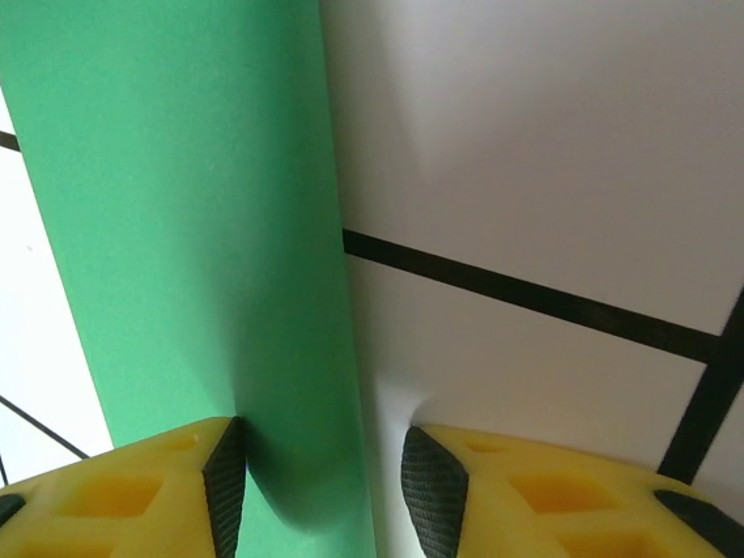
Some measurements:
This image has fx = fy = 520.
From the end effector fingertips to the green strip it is 2.7 inches.
